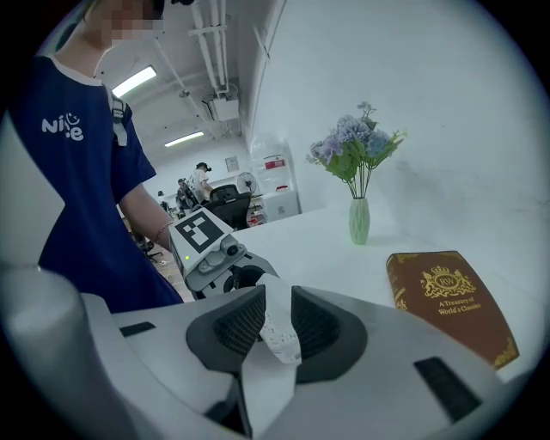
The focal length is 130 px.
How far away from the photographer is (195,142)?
3.748 metres

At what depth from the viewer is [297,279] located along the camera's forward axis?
271mm

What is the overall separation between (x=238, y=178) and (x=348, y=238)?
454.5 centimetres

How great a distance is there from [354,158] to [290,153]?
2.974 feet

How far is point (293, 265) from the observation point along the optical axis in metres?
0.324

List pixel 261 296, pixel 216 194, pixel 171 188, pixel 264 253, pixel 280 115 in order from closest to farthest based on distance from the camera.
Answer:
pixel 261 296, pixel 264 253, pixel 280 115, pixel 216 194, pixel 171 188

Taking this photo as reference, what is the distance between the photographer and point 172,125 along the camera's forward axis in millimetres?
2523

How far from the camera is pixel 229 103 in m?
2.231

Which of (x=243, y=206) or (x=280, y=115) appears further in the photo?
(x=243, y=206)

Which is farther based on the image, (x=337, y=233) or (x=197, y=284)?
(x=337, y=233)

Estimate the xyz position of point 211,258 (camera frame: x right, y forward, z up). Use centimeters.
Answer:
(-9.4, 17.3, -5.4)

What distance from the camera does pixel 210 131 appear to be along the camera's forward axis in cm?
335.7

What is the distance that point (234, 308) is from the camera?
64 mm

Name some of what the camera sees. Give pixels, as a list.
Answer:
- translucent lid (277,331)

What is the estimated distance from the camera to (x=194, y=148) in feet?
12.438

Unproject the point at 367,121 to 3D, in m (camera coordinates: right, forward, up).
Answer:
(0.183, 0.191, 0.200)

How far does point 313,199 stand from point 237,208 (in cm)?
85.3

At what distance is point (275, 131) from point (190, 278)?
1.505 m
